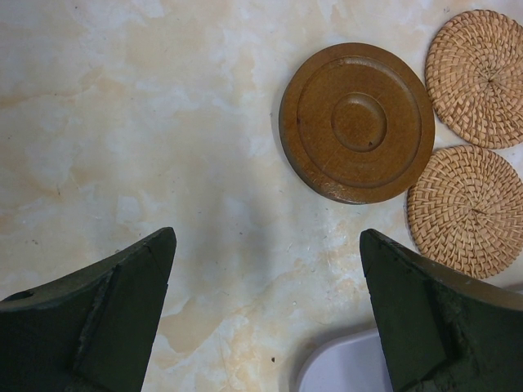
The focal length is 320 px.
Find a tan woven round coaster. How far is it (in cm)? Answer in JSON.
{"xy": [475, 59], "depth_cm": 23.8}
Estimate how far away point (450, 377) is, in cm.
7.7
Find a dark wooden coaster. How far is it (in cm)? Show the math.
Position in the image: (356, 118)
Edges: (357, 43), (357, 202)
Size in the image = 202 − 43 = 159 px
True size ≈ 10.8 cm
Depth = focal length × true size ÷ size in the image = 320 × 10.8 ÷ 159 = 21.7 cm
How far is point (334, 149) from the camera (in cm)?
20.9
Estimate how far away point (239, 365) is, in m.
0.196
